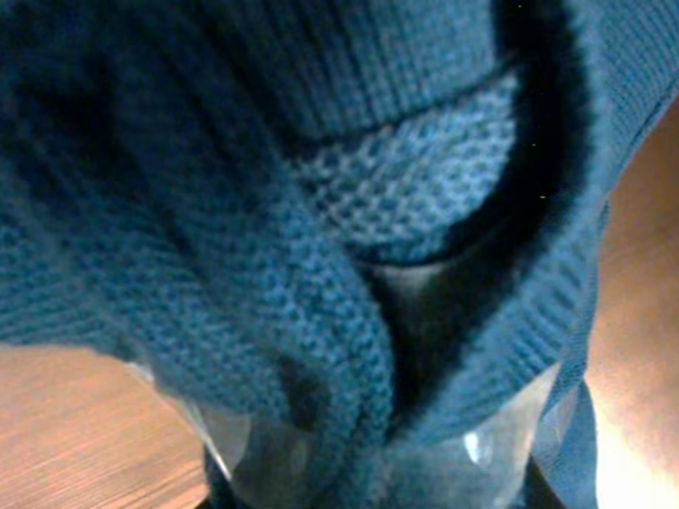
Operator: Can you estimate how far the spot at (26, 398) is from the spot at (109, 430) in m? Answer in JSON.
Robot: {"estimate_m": 0.052}
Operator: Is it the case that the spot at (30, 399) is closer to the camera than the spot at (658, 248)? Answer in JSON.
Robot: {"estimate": true}
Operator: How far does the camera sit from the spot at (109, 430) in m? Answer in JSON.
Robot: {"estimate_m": 0.290}
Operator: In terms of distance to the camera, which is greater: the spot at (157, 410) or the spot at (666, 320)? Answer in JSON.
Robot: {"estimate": "spot at (666, 320)"}
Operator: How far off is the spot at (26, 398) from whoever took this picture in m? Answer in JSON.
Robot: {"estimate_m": 0.281}
